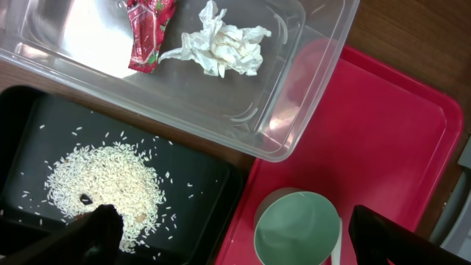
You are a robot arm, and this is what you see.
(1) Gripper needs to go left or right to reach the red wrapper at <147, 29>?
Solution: left
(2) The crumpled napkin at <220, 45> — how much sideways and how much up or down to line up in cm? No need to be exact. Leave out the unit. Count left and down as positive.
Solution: [2, -4]
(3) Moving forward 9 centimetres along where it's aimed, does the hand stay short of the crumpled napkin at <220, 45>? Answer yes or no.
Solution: Yes
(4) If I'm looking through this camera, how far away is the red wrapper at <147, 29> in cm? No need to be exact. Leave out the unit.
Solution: 27
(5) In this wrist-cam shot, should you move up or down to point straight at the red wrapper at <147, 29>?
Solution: up
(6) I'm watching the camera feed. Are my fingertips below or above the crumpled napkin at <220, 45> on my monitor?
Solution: Below
